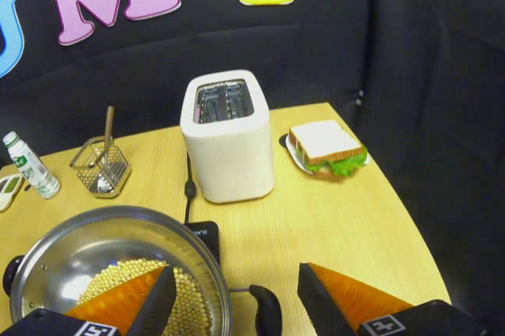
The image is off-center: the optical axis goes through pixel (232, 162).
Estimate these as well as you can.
- What is the position of the white toaster expressed in the camera frame? Axes: x right, y down, z forward. Answer in centimeters.
= (-0.8, -3.6, 31.3)
- Where would the sandwich be in the camera's coordinate system (x right, y down, z forward)? Give x, y, z in centimeters.
= (15.7, -2.3, 39.3)
